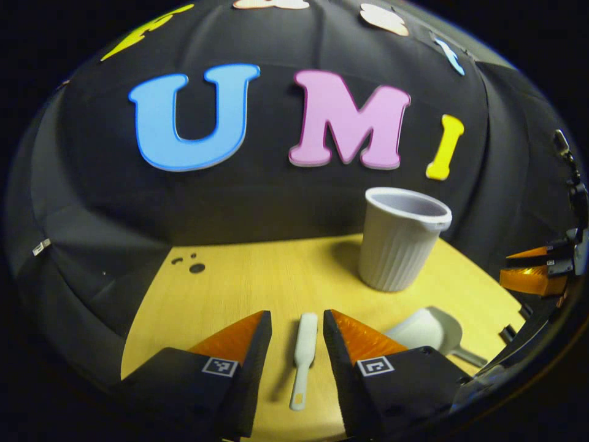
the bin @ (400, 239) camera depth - 13.8 in.
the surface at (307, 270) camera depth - 20.6 in.
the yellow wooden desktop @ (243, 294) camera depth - 16.9 in.
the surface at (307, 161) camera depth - 18.2 in.
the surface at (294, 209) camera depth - 21.7 in.
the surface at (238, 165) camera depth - 17.2 in.
